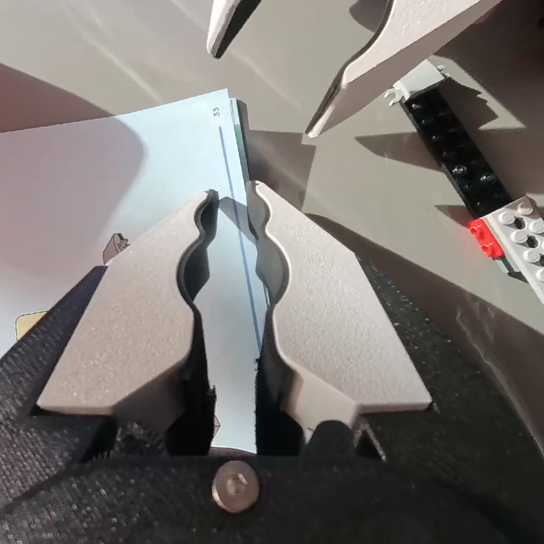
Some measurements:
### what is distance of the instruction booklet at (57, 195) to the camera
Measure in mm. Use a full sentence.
The distance from the camera to the instruction booklet at (57, 195) is 149 mm.

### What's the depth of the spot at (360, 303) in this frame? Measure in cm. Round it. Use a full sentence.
Measured from the camera, the spot at (360, 303) is 9 cm away.

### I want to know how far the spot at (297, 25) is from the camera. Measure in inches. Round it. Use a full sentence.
The spot at (297, 25) has a depth from the camera of 6 in.

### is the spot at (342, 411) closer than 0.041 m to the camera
No

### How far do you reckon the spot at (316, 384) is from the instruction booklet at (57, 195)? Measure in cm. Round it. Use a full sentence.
Measured in 3D, the distance from the spot at (316, 384) to the instruction booklet at (57, 195) is 14 cm.

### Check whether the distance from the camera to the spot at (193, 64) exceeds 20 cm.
No

